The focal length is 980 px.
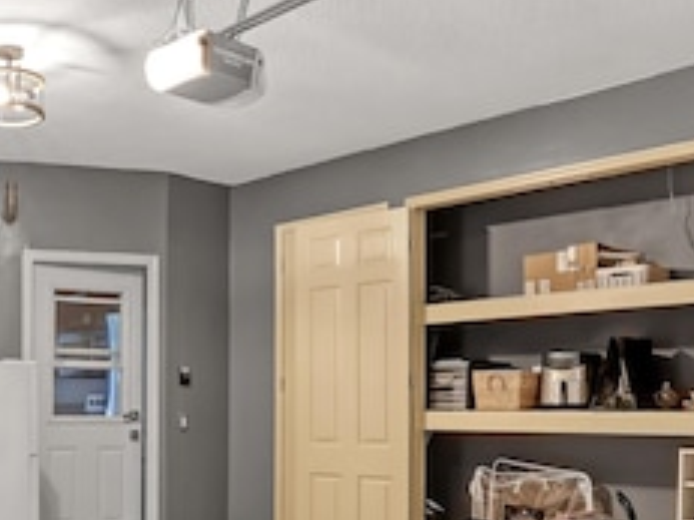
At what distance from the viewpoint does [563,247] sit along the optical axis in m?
5.88

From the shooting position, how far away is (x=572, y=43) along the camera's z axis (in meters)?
4.80

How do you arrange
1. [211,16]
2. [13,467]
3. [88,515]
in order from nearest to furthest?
[211,16]
[13,467]
[88,515]

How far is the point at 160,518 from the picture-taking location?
6.37m

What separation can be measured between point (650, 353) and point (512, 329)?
870mm

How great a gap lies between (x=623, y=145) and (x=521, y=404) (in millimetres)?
1398

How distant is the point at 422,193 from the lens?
19.9ft

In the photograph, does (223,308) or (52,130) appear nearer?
(52,130)

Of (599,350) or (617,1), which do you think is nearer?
(617,1)

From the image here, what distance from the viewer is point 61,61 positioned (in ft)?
15.2

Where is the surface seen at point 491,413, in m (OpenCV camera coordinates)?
(0.77, 0.86, 5.65)

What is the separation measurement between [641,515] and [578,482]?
350mm

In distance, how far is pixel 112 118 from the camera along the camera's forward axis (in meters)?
5.50

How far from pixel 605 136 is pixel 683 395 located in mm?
1345

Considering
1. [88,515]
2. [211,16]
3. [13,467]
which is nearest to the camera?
[211,16]

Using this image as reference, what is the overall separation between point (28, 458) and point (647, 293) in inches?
130

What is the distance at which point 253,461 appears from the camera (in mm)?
6698

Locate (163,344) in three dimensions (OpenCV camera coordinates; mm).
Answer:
(-1236, 563, 6549)

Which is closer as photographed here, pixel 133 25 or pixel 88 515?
pixel 133 25

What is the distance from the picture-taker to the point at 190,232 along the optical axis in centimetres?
683

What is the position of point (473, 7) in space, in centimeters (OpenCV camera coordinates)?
(46, -98, 432)

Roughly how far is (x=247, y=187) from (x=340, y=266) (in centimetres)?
118

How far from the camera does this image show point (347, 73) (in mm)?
5015
